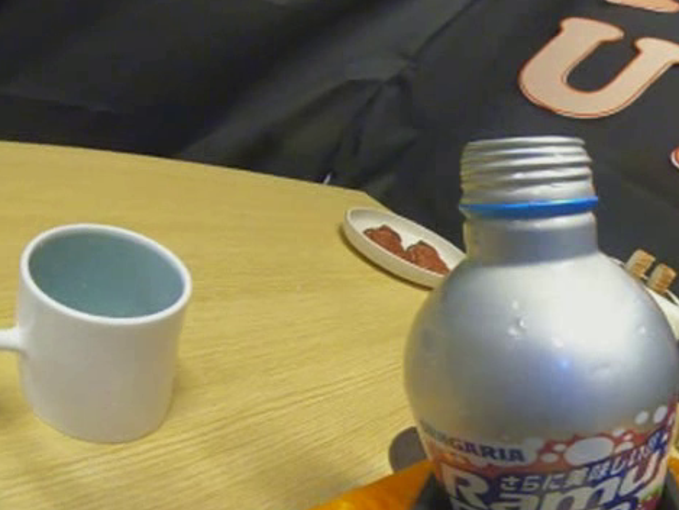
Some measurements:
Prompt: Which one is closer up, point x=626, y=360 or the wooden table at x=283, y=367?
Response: Point x=626, y=360.

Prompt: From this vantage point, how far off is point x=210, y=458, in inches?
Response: 8.5 inches.

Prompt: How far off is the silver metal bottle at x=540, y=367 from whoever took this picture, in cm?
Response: 8.1 centimeters.

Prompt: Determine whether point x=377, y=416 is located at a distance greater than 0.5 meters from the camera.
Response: Nope.

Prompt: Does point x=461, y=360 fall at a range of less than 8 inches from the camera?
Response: Yep.

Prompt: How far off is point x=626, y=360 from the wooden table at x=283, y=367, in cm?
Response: 26.1 centimeters.

